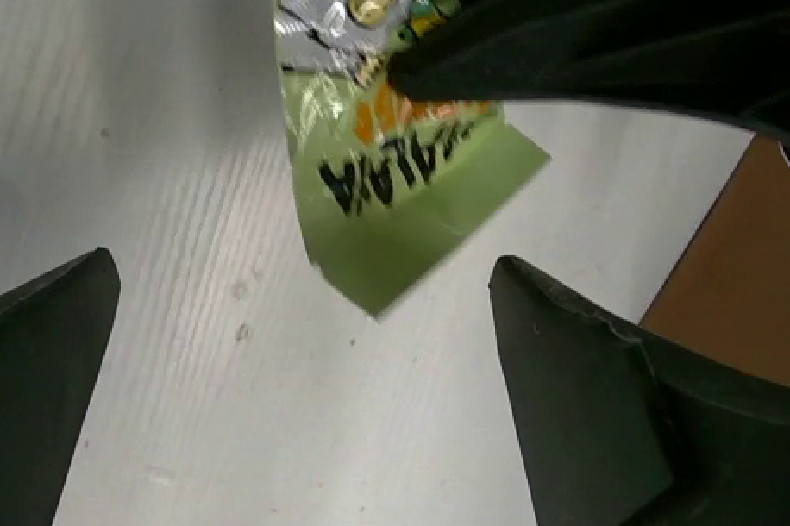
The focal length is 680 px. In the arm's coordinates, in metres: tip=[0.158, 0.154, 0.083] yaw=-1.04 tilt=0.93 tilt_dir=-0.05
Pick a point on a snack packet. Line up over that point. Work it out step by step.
Snack packet: pixel (395, 178)
Spot straight below the gripper: (171, 217)
Gap right in the picture: about 0.027 m
Gap up in the picture: about 0.018 m
Picture right, in the arm's axes = (cos(yaw), sin(yaw)) = (cos(-1.04), sin(-1.04)) = (0.506, -0.862)
Picture up, in the arm's axes = (-sin(yaw), cos(yaw)) = (0.862, 0.506)
Move = gap right * picture right + gap up * picture up = 0.027 * (0.506, -0.862) + 0.018 * (0.862, 0.506) = (0.029, -0.014) m
Target = tip + move = (0.158, 0.154) + (0.029, -0.014) = (0.187, 0.140) m
Distance to move = sqrt(0.029^2 + (-0.014)^2) = 0.032 m
Lined up already (within 0.02 m)? 0.032 >= 0.02, so no
